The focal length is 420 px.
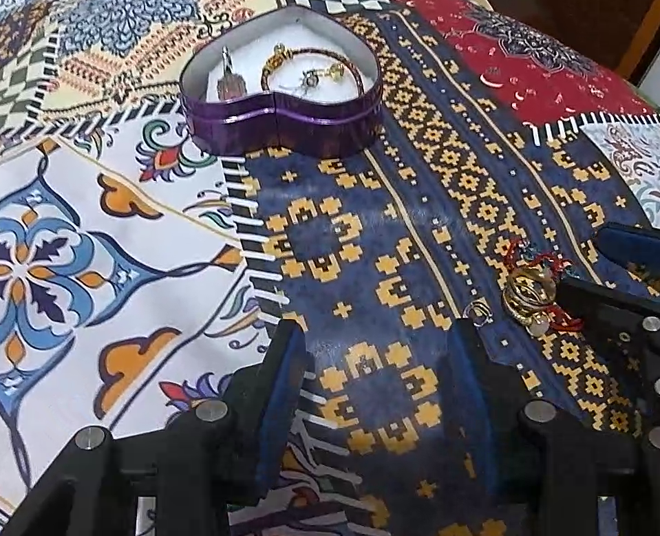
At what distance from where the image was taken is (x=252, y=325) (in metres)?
0.152

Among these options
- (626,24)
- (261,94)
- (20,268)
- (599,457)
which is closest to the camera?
(599,457)

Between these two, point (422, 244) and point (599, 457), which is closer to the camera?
point (599, 457)

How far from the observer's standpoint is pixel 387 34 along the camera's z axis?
252 mm

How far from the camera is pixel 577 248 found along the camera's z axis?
0.168 metres

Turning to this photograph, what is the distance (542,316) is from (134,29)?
294mm

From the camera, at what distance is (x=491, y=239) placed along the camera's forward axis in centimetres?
17.2

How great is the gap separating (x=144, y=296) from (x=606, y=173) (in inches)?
8.95

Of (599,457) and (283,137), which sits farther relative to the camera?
(283,137)

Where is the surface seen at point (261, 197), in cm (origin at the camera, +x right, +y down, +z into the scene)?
(-3.1, -3.1, 18.7)

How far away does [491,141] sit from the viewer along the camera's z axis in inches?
7.85

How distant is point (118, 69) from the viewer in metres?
0.219

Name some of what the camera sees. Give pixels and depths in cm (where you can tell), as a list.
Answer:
- small silver ring (477,311)
- bedspread (32,263): 13.7 cm
- purple heart-shaped box (279,119): 18.6 cm

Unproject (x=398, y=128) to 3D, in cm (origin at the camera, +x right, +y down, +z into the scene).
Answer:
(3.5, -7.2, 20.9)

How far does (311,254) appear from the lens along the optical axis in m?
0.172

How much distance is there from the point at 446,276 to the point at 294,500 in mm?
103

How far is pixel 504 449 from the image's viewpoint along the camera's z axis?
72 millimetres

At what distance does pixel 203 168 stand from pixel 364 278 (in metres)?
0.097
